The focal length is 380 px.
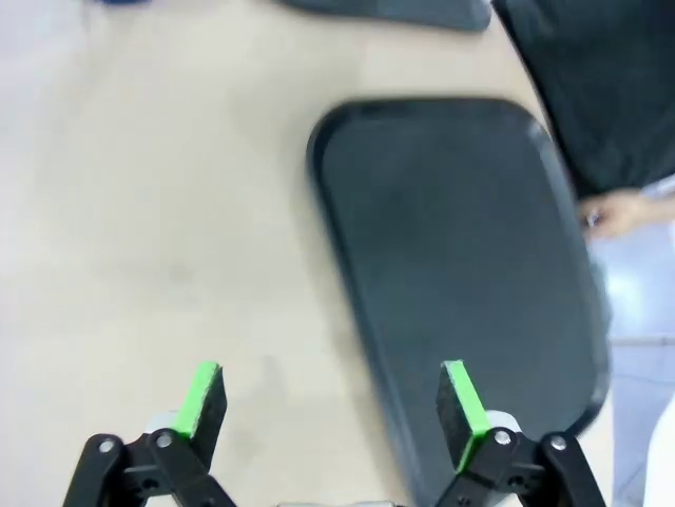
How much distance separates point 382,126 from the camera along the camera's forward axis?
0.878ft

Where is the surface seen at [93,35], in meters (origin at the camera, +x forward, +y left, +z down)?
(0.204, 0.183, -0.169)

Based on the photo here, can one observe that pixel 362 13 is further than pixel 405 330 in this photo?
Yes

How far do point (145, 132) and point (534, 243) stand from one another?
1.037ft

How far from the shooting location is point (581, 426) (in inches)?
11.60

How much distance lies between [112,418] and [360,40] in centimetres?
32.9

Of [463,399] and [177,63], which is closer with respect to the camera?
[463,399]

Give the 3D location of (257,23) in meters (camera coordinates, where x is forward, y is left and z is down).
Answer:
(0.251, 0.063, -0.185)

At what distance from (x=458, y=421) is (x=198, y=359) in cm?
15.4

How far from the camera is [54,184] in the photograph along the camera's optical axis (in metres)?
0.19

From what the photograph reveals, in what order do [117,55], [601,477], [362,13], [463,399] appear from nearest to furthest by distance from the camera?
[463,399], [117,55], [362,13], [601,477]

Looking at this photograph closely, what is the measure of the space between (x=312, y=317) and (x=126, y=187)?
0.462 feet

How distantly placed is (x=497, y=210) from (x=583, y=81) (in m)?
0.22

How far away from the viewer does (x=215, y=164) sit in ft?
0.74

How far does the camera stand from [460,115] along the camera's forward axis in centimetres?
29.8

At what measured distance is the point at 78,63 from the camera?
0.20 metres

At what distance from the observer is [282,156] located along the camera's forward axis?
9.48 inches

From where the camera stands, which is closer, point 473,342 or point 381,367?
point 381,367

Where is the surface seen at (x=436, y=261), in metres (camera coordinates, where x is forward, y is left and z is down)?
(0.264, -0.069, 0.000)

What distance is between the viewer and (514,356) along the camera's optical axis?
0.28 meters

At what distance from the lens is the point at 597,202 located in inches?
16.02

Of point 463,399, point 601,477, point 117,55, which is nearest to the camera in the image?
point 463,399

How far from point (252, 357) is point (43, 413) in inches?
5.51
